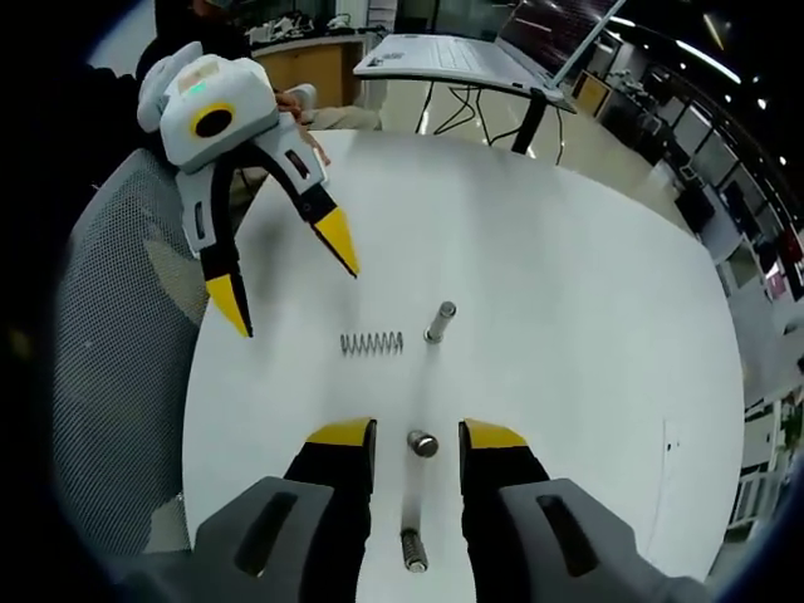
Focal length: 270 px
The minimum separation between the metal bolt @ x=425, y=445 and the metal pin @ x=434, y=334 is 76mm.
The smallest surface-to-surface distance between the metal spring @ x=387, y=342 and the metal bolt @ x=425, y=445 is 68mm.
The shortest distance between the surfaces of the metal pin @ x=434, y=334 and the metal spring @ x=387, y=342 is 20mm.
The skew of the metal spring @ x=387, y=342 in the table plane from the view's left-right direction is 2 deg.
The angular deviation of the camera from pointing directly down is 26 deg.
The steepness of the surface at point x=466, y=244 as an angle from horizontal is 0 deg.
